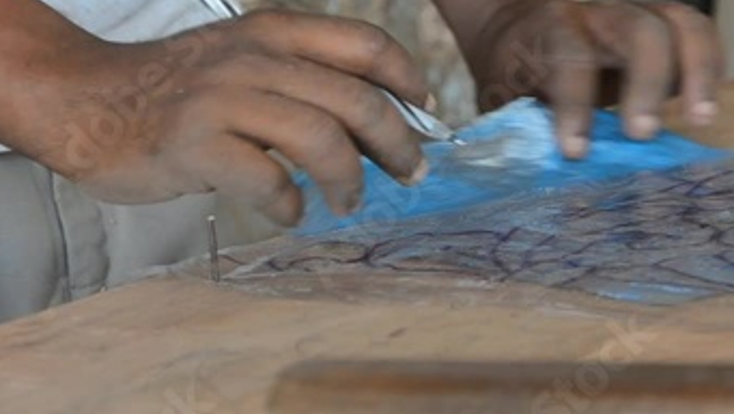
- What's the range from the camera to the small metal nail located at <214, 249>?
[1] 440 cm
[2] 221 cm
[3] 111 cm
[4] 56 cm
- 3
- What's the distance to pixel <394, 132> from the camera position?
[1] 219 cm
[2] 109 cm
- 2
- How far away from the viewer does the carving tool located at <401, 104> sit?
[1] 238 cm
[2] 113 cm
[3] 499 cm
[4] 54 cm
- 2
- Do you think the blue carbon paper located at <502, 169> or pixel <358, 296> is closer to the camera?
[1] pixel <358, 296>
[2] the blue carbon paper located at <502, 169>
- 1
- How far from the camera would you say pixel <539, 33> is?
[1] 258 cm
[2] 67 cm
[3] 131 cm
- 3
- Camera-to-pixel <39, 244> range?
[1] 123 cm
[2] 232 cm
- 1
